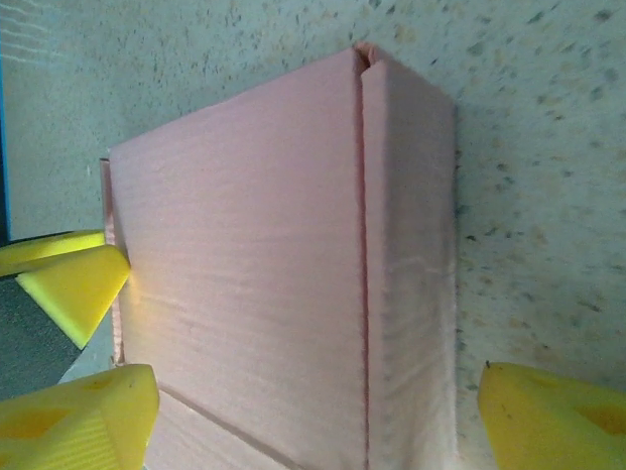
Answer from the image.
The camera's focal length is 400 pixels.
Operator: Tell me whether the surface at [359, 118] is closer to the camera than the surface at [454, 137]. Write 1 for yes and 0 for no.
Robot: 1
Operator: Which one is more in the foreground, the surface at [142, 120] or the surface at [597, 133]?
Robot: The surface at [597, 133], I think.
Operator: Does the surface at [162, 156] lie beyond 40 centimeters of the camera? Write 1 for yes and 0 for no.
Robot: 0
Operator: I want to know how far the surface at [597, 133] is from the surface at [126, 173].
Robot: Looks like 16.6 centimeters.
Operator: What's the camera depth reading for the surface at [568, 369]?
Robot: The depth is 9.5 centimeters.
